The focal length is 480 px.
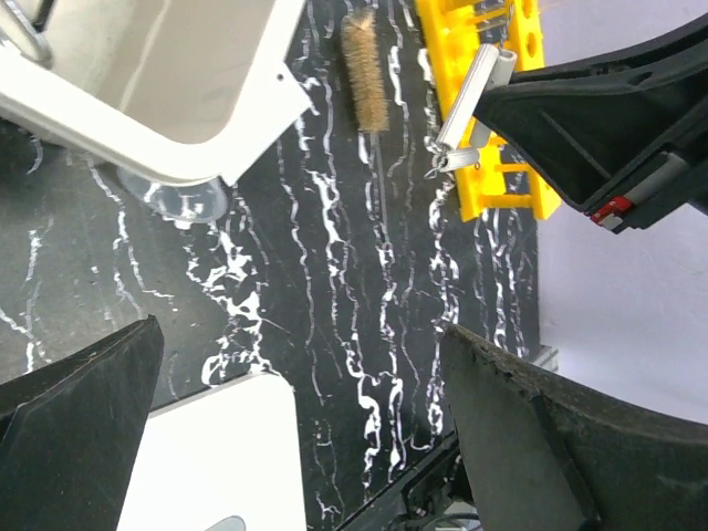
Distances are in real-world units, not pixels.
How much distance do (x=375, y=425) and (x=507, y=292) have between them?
281 mm

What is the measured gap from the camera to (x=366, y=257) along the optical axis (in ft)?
1.451

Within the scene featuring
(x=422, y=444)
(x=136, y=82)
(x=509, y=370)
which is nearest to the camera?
(x=509, y=370)

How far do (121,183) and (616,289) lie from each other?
66.0 centimetres

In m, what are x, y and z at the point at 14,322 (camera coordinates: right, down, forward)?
(-0.182, 0.031, 0.238)

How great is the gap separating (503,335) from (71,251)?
1.802 feet

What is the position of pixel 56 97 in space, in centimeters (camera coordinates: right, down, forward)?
(-8.1, -4.6, 12.2)

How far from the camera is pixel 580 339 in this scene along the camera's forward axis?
0.751m

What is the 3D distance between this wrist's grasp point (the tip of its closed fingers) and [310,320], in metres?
0.252

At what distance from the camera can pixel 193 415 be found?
314 millimetres

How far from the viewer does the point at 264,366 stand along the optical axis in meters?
0.367

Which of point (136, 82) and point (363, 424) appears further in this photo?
point (363, 424)

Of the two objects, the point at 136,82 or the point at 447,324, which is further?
the point at 447,324

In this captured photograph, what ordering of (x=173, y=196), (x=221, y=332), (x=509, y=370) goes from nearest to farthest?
(x=509, y=370) → (x=173, y=196) → (x=221, y=332)

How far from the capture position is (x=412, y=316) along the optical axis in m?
0.504

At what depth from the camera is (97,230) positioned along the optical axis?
0.873 feet

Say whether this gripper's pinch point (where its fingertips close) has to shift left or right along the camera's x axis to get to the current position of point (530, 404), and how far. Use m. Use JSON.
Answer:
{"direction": "right", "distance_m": 0.050}

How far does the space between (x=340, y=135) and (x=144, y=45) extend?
7.56 inches

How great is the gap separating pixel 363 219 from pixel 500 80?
20.6 centimetres

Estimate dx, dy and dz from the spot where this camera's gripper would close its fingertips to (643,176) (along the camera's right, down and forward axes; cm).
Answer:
(14.1, -5.7, 6.8)

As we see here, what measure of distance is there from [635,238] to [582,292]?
106mm

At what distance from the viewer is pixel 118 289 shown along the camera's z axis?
10.97 inches

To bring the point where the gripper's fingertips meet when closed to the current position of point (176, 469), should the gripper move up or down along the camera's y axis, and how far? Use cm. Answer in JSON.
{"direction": "down", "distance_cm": 11.7}

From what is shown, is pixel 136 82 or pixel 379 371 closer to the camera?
pixel 136 82

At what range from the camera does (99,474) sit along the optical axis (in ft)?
0.324

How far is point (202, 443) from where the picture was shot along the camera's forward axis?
1.049ft

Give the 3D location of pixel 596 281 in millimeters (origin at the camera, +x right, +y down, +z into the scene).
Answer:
(340, 23, 709)
